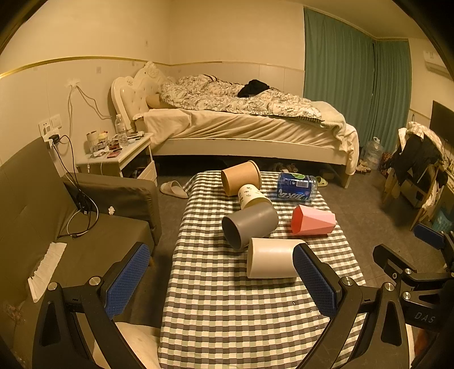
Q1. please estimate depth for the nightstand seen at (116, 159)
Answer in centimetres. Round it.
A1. 81

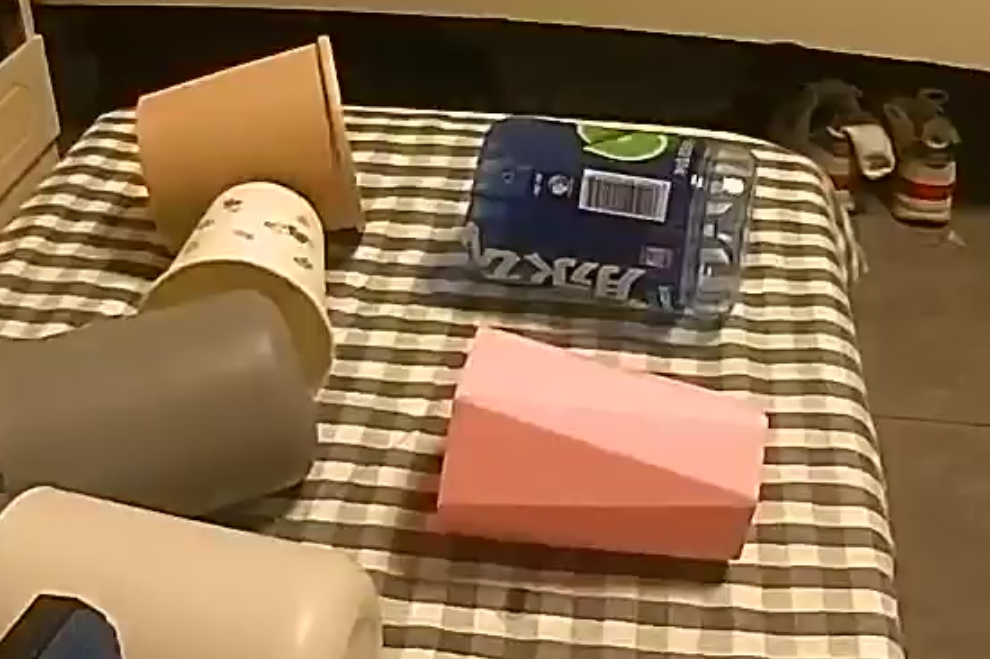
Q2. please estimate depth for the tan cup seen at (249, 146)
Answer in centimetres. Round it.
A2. 44

